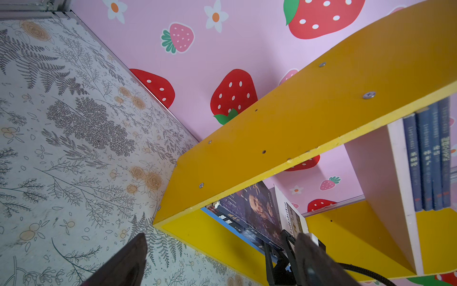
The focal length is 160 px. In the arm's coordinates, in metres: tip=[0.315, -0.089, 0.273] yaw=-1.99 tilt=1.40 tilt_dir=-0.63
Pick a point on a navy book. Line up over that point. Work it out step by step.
Navy book: pixel (410, 119)
Going straight down, the gripper lands: below the image
Offset right in the image: about 0.105 m
Offset up in the image: about 0.096 m
Image right, in the arm's axes = (cos(yaw), sin(yaw)) = (cos(-1.99), sin(-1.99)) = (-0.407, -0.913)
Image up, in the arm's axes = (-sin(yaw), cos(yaw)) = (0.913, -0.407)
Move = offset right * image right + offset up * image up = 0.105 * (-0.407, -0.913) + 0.096 * (0.913, -0.407) = (0.045, -0.135) m
New position = tip + move = (0.315, -0.089) + (0.045, -0.135) = (0.360, -0.224) m
Distance to move = sqrt(0.045^2 + (-0.135)^2) = 0.142 m
Lined up to begin with (within 0.02 m)? 0.142 >= 0.02, so no
